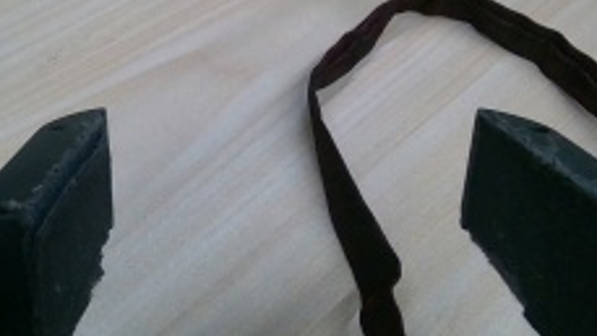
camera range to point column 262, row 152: 17.2 centimetres
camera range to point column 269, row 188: 16.7 centimetres
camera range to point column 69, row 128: 8.8 centimetres
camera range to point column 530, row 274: 9.0 centimetres
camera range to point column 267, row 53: 19.0 centimetres
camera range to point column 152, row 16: 19.3 centimetres
